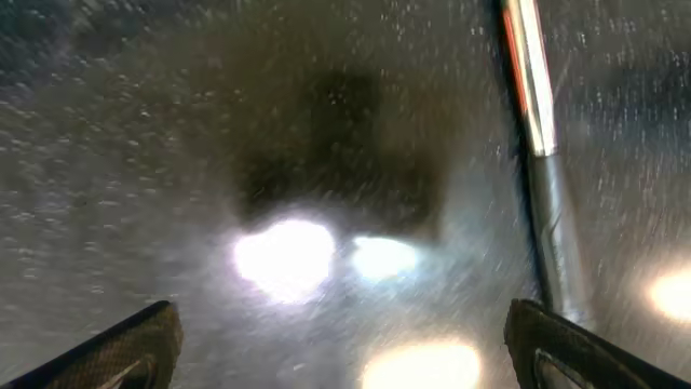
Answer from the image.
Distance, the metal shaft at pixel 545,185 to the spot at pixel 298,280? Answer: ~11.0 centimeters
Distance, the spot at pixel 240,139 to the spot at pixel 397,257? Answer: ~8.1 centimeters
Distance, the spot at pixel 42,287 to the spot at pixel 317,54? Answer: ~15.7 centimeters
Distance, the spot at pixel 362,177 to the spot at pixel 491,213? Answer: ~5.6 centimeters
